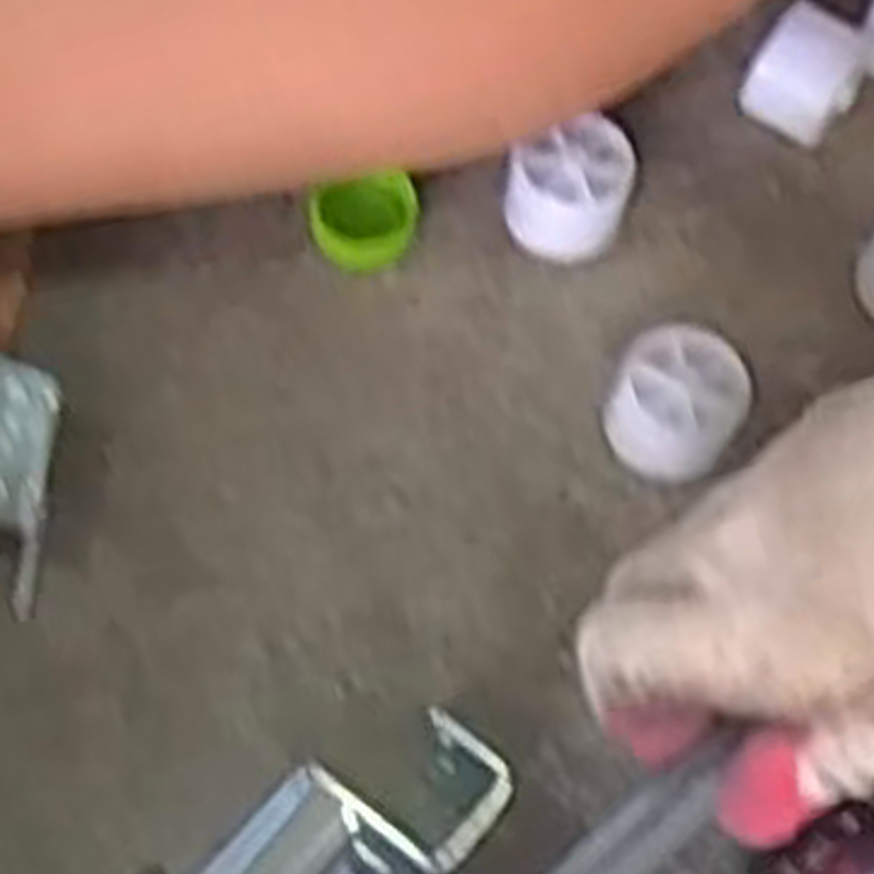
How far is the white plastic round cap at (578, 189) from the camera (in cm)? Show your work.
Edges: (574, 118), (574, 264)
Physical span ≈ 4.2 cm
Apparent span = 264 - 118 = 146 px
Focal length ≈ 1890 px
Distance = focal length * physical span / apparent span = 1890 * 4.2 / 146 = 54.4 cm
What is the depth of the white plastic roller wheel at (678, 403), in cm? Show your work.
Edges: (677, 322), (677, 484)
Physical span ≈ 4.5 cm
Apparent span = 484 - 322 = 162 px
Distance = focal length * physical span / apparent span = 1890 * 4.5 / 162 = 52.5 cm
